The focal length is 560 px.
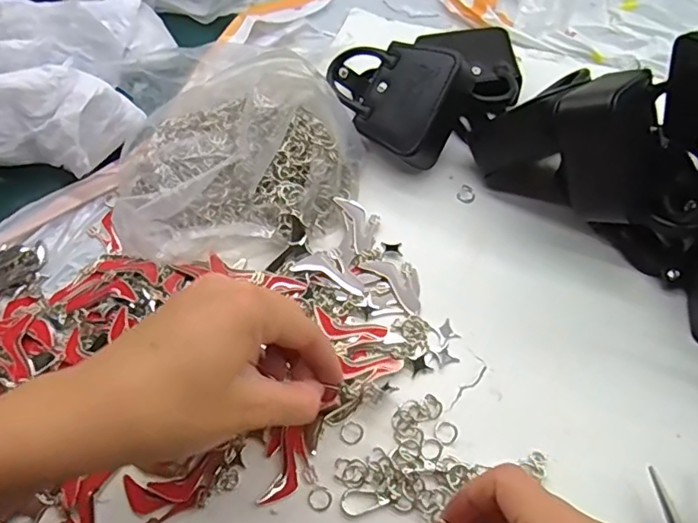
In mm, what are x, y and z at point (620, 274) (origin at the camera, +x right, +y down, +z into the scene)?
(177, 9, 363)

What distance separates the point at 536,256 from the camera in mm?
371

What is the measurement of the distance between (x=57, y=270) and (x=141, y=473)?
0.508 feet

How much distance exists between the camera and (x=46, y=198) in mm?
396

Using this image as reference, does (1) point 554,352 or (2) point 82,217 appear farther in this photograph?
(2) point 82,217

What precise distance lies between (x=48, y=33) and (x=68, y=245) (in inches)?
6.88

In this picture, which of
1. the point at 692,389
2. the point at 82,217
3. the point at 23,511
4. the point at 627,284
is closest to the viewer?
the point at 23,511

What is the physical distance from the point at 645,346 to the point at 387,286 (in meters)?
0.160

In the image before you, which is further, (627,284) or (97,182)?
(97,182)

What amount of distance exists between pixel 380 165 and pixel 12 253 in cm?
26.1

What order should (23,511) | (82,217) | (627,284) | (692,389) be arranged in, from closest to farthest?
1. (23,511)
2. (692,389)
3. (627,284)
4. (82,217)

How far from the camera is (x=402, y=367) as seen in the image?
0.328 m

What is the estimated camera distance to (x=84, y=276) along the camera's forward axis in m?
0.367

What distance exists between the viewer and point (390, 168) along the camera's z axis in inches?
16.20

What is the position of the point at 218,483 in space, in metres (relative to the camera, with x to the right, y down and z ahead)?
(-0.070, 0.118, 0.297)

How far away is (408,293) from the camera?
35.7cm

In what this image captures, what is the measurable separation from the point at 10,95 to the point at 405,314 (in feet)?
1.025

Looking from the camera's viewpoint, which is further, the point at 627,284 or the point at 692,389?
the point at 627,284

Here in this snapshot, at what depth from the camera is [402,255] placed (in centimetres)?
37.2

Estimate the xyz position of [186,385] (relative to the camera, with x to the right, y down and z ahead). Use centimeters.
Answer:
(-6.4, 4.9, 21.9)

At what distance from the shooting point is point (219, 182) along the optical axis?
384 millimetres

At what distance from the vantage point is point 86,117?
384 millimetres
